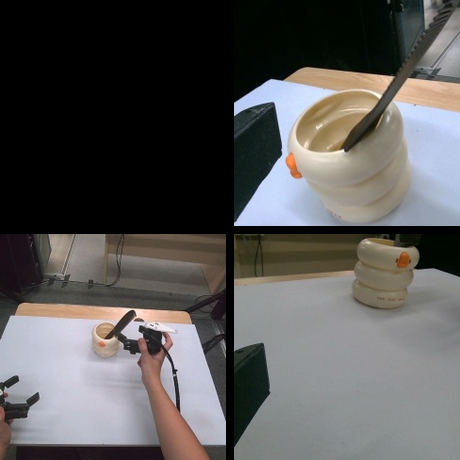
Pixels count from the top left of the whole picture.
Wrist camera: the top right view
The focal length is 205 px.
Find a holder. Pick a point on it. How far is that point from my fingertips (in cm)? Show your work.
Where the fingertips would meet: pixel (382, 124), depth ≈ 11.2 cm
Holder: pixel (351, 159), depth ≈ 14.4 cm
Ahead = object depth - fingertip depth = 14.4 - 11.2 = 3.2 cm
Right of the fingertips ≈ -2.0 cm
Down from the fingertips ≈ 2.7 cm
Total distance = sqrt(ahead^2 + right^2 + down^2) = sqrt(3.2^2 + (-2.0)^2 + 2.7^2) = 4.6 cm
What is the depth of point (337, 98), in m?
0.205
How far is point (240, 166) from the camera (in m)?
0.065
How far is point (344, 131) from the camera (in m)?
0.213
